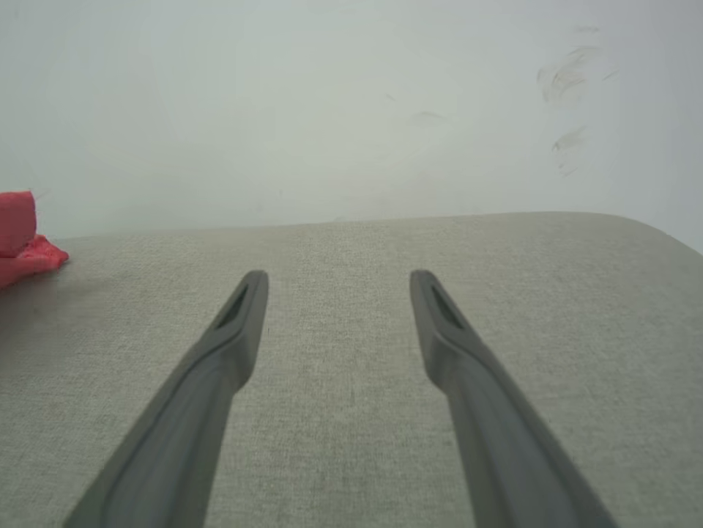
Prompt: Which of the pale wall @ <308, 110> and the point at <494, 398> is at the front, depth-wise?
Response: The point at <494, 398>.

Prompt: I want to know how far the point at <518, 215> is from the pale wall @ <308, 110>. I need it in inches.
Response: Roughly 12.6 in.

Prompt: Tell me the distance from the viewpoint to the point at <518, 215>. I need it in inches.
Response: Roughly 15.4 in.

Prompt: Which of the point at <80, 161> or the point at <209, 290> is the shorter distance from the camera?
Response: The point at <209, 290>.

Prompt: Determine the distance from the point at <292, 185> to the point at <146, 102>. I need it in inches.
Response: Roughly 9.6 in.

